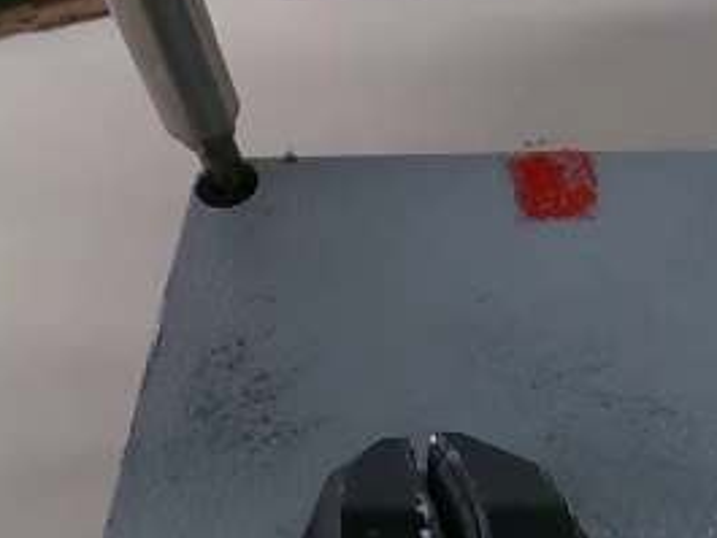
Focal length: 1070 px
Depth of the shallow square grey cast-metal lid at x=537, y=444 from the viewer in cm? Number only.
10.5
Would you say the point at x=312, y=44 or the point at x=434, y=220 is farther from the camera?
point at x=312, y=44
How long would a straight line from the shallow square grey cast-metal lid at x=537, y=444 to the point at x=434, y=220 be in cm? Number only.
3.1
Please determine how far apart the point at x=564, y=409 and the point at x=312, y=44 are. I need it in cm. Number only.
14.7
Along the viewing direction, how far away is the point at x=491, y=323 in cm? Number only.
11.5
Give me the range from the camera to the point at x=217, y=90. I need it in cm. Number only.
12.2
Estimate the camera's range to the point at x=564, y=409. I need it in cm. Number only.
10.7
